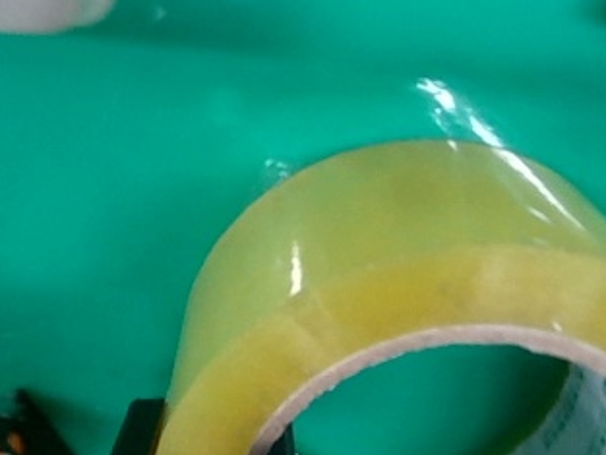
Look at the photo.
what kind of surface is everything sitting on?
It's a smooth, plain green surface.
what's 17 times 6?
17 times 6 is 102.
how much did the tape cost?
Can't tell the price from a photo.
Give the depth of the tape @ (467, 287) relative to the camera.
That's 117mm.
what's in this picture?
A roll of clear yellowish packing tape on a green surface, with a pale object cut off at the top left and dark parts at the bottom left.
